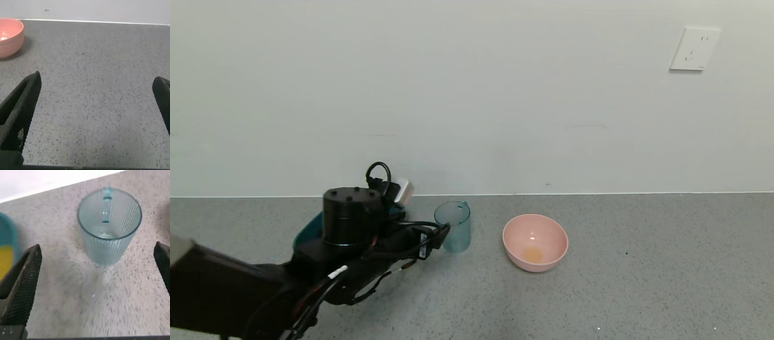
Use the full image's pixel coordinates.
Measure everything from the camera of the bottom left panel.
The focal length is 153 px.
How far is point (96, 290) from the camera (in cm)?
26.4
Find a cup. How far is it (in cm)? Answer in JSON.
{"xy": [109, 223], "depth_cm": 28.0}
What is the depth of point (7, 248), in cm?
30.2
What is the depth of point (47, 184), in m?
0.361
